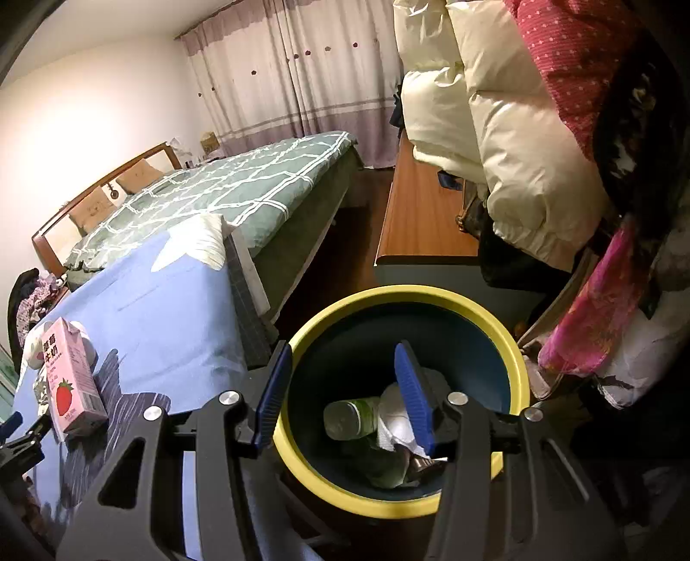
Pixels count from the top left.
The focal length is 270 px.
Point to the yellow-rimmed bin. Not visible? Then just say "none". -> (513, 358)
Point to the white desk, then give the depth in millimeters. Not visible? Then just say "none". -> none
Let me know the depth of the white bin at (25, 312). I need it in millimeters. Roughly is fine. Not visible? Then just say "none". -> none
Depth check: is the point at (155, 205) in front of the point at (334, 129) from the camera's point of view? Reply YES or NO. -> YES
